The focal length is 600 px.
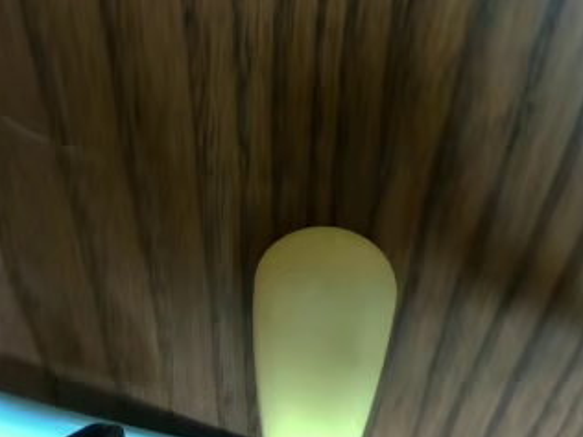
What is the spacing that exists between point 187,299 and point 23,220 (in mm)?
27

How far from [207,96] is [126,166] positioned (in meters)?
0.017

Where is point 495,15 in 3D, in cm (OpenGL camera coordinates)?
(2.6, 2.6, -7.5)

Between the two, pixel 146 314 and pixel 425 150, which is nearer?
pixel 425 150

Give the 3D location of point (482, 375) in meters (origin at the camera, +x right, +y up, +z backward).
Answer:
(0.036, -0.030, -0.109)

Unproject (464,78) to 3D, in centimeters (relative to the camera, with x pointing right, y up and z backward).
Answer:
(2.4, 1.9, -7.9)

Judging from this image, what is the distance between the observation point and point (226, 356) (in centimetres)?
11.1

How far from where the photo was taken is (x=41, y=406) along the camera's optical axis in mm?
122

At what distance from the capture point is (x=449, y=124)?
83mm

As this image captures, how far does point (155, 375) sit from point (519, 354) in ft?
0.221

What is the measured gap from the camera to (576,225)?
90 millimetres

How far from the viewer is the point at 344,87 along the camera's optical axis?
82 mm

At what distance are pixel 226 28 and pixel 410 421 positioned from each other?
0.082m

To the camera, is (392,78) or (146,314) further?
(146,314)

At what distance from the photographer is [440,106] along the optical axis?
0.082m

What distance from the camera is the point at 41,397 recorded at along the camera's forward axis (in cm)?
12.1

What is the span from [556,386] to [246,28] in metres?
0.086

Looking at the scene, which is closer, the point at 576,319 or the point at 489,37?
the point at 489,37

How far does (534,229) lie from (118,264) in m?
0.067

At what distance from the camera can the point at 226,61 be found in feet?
0.270

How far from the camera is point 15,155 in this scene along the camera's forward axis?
9.3cm
